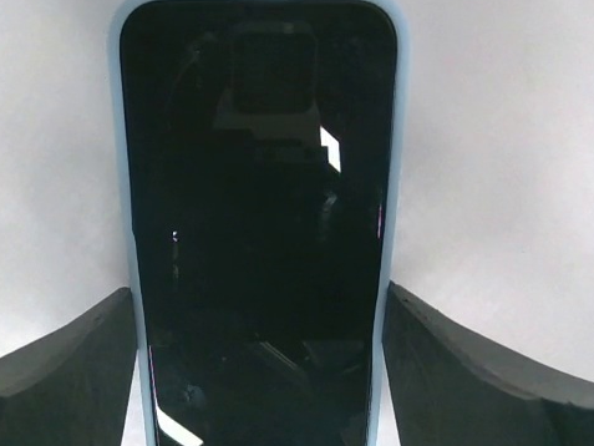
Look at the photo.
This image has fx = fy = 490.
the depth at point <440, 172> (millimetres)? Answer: about 147 mm
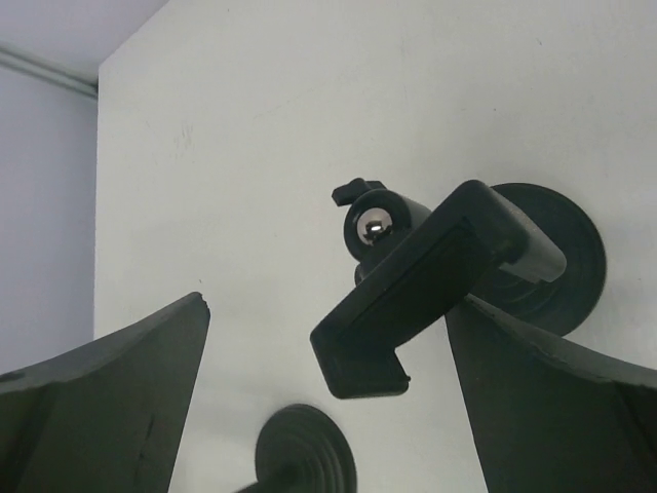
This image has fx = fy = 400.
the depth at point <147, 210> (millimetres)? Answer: about 578 mm
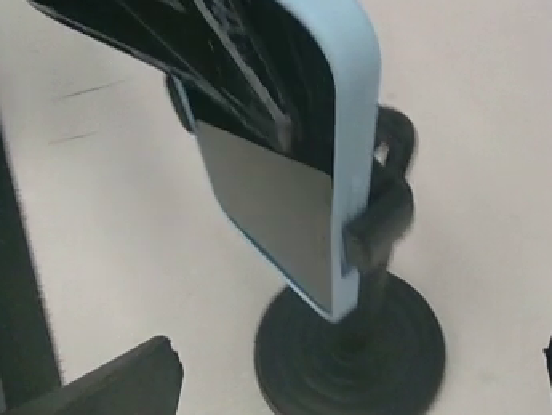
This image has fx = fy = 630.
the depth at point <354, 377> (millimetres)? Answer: about 342 mm
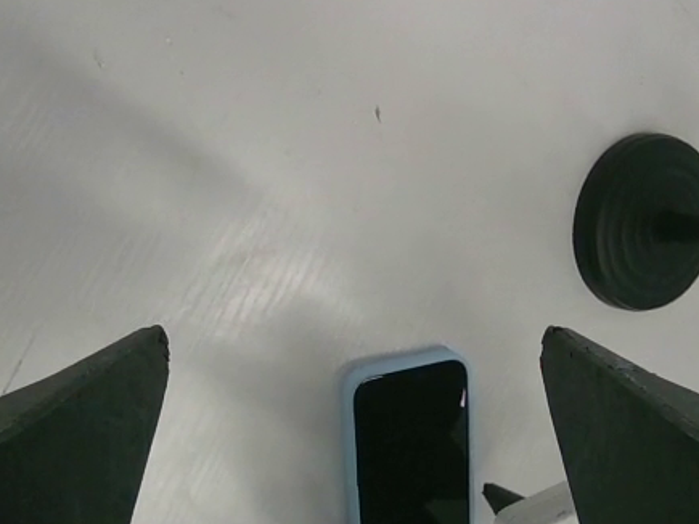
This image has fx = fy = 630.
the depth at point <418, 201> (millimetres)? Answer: about 331 mm
